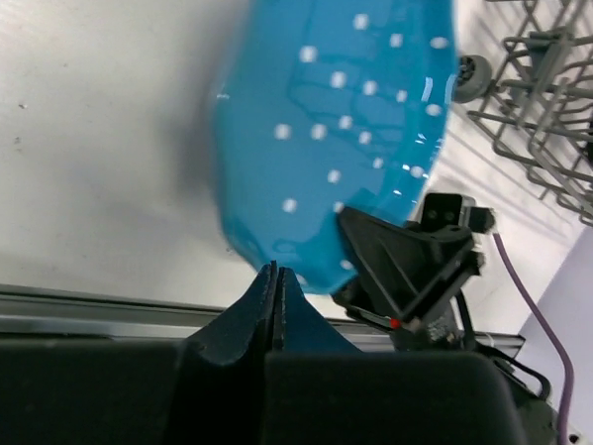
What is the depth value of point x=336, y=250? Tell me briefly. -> About 25 centimetres.
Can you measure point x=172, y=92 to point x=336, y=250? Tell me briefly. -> Roughly 13 centimetres.
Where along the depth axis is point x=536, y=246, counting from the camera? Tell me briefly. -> Looks like 60 centimetres.
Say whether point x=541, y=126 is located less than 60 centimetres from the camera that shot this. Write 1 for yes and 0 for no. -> 1
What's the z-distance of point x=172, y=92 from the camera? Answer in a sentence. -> I'd say 20 centimetres.
